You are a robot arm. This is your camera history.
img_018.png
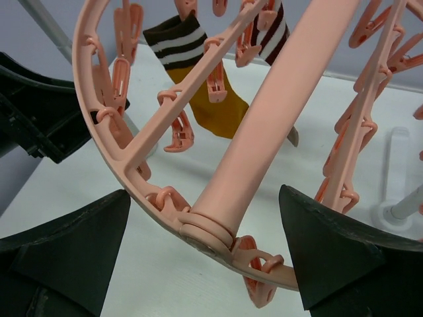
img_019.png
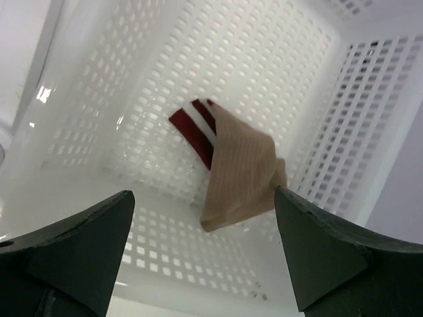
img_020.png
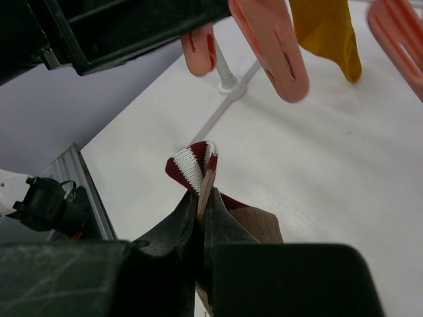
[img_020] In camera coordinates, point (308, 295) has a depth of 1 inch.
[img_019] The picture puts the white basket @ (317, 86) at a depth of 13 inches.
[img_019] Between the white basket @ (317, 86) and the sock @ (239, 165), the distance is 6 inches.
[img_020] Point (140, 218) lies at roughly 20 inches from the camera.
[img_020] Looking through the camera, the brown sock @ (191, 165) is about 5 inches away.
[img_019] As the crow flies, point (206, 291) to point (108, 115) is 7 inches.
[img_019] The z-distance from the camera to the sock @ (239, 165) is 11 inches.
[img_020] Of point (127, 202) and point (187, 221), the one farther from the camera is point (127, 202).
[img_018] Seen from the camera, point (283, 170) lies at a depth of 21 inches.
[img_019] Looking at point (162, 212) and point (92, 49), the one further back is point (162, 212).
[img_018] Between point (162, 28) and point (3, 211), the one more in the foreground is point (162, 28).
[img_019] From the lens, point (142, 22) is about 8 inches away.
